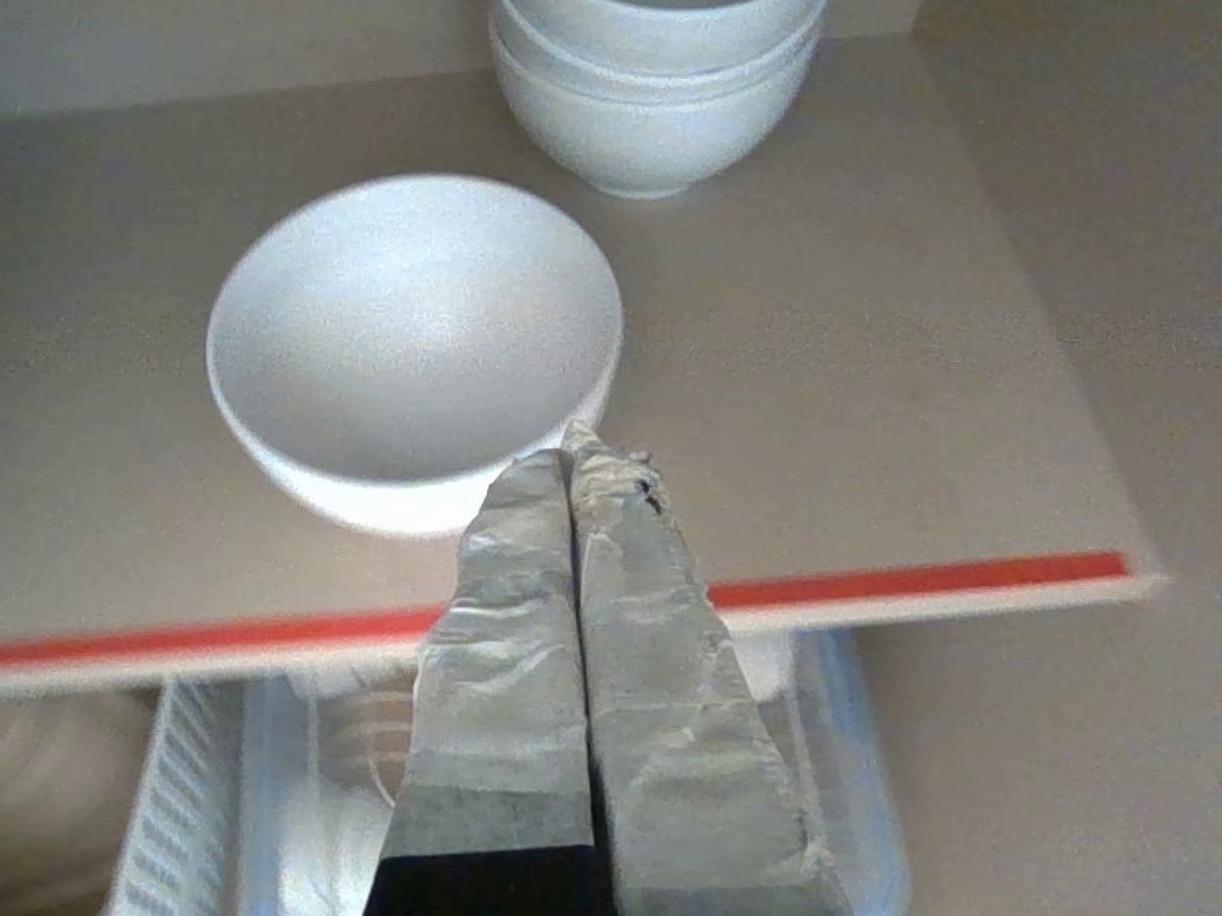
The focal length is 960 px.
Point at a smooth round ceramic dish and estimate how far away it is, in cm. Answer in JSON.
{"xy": [640, 149], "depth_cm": 32.2}
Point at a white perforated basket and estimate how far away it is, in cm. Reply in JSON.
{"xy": [146, 895], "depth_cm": 50.0}
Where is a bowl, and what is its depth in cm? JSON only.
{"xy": [416, 319], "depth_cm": 31.4}
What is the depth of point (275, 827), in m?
0.457
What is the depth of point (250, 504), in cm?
31.4
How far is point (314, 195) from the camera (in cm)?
38.5
